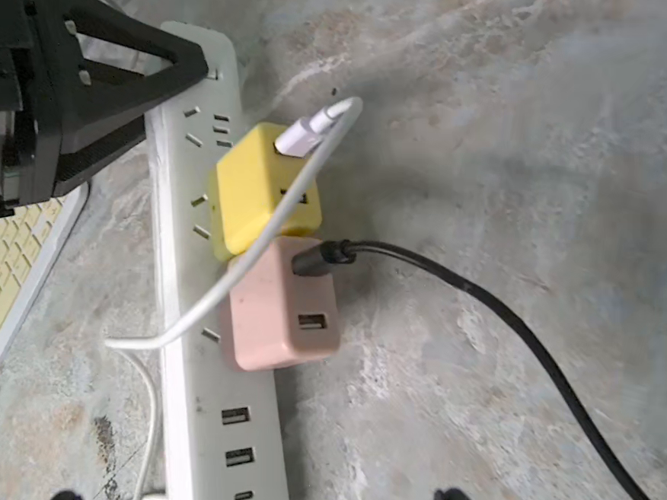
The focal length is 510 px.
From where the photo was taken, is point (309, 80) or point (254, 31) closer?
point (309, 80)

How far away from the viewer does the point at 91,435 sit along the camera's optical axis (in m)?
0.279

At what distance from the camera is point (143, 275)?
0.927 ft

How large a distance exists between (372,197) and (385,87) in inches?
1.83

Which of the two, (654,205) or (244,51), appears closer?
(654,205)

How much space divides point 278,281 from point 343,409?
0.060 m

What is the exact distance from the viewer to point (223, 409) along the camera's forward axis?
191mm

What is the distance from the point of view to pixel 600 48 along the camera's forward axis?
0.626 ft

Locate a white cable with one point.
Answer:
(154,421)

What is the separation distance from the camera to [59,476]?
0.286 meters

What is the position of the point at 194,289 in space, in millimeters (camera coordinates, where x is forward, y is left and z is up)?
(199, 56, -15)

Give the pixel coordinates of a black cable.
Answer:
(531, 345)

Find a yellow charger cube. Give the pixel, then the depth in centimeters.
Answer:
(261, 195), 18.4 centimeters

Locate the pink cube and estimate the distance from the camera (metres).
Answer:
(283, 306), 0.181 metres

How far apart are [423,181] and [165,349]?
0.119 m

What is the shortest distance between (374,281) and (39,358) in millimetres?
245

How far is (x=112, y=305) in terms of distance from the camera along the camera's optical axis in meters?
0.293

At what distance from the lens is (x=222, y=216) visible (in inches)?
7.81

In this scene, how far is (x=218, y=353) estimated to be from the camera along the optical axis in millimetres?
194

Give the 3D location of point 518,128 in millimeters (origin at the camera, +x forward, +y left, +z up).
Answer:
(199, -65, 42)

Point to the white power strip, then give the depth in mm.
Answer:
(215,406), 189 mm

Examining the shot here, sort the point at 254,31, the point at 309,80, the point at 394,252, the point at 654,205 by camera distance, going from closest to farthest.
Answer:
the point at 654,205
the point at 394,252
the point at 309,80
the point at 254,31
